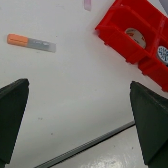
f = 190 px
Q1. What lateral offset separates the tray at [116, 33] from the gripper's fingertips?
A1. That's 9.2cm right.

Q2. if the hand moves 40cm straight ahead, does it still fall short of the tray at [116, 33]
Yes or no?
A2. No

